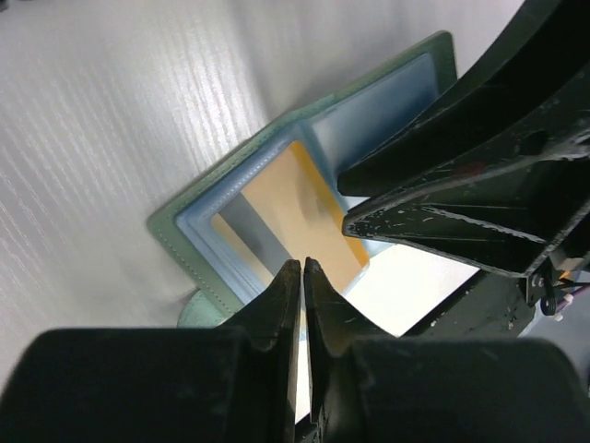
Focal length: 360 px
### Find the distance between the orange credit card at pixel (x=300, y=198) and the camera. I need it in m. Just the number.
0.169

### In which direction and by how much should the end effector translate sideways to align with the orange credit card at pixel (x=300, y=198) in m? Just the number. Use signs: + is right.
-0.001

